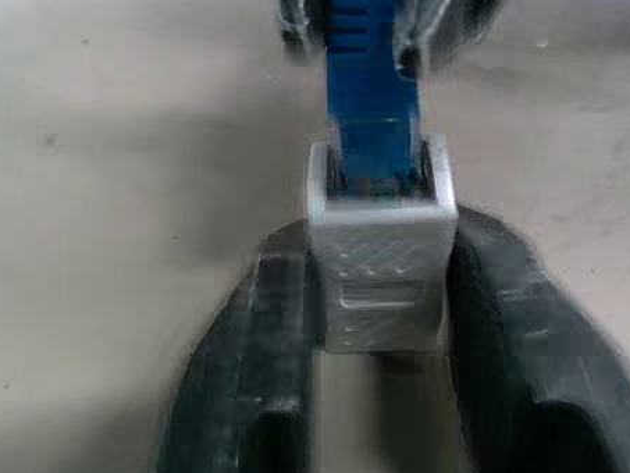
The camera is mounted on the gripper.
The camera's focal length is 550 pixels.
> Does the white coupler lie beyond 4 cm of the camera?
Yes
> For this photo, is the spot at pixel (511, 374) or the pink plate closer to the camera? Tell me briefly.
I don't see any pink plate in this image.
